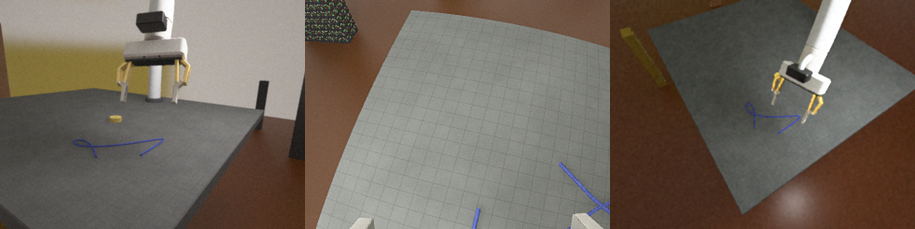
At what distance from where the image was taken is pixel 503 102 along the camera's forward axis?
291mm

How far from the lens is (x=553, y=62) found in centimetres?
31.4

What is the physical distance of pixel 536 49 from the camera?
32.4 centimetres

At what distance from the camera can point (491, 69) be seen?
31.2 cm

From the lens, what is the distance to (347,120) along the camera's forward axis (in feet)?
4.134

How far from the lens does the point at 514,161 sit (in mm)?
260

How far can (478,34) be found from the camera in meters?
0.340

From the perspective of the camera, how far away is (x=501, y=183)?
0.821 feet

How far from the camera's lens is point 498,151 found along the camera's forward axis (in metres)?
0.265
